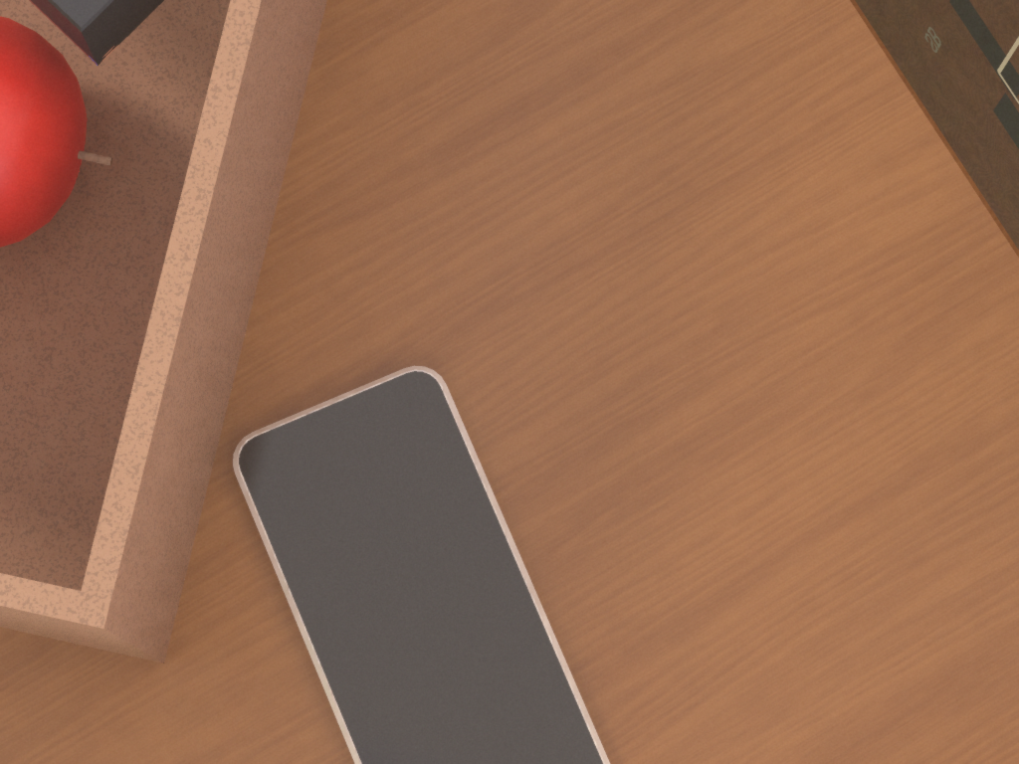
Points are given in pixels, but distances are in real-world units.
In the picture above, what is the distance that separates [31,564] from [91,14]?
0.585 ft

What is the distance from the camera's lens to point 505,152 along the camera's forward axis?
80.2cm

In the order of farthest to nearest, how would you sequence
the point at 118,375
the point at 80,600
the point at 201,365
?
1. the point at 118,375
2. the point at 201,365
3. the point at 80,600

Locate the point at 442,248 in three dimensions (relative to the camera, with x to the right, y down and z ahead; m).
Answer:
(-0.021, -0.042, 0.796)

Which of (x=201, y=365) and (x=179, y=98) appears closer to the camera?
(x=201, y=365)

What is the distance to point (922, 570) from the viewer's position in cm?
77.8

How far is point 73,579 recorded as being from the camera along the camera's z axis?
30.43 inches

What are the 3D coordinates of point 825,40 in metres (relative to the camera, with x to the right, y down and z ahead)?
(0.102, -0.110, 0.809)

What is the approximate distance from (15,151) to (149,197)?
7.0 centimetres

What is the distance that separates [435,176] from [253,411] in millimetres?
95

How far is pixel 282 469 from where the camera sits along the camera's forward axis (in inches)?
30.49

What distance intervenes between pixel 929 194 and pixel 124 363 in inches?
10.23

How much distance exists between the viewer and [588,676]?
0.77m

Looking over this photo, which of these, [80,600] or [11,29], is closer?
[80,600]

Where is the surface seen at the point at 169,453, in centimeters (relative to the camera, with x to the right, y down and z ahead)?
(-9.4, 2.0, 69.7)

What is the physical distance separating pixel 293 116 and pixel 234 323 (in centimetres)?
7.3

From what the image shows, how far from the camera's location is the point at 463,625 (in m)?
0.77

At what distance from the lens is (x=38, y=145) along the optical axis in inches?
29.04

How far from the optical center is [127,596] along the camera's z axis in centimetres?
67.9

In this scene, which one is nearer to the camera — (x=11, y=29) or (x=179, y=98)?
(x=11, y=29)

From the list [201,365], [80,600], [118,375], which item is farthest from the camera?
[118,375]

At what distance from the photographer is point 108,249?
79.2 cm

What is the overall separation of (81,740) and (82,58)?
0.22 meters
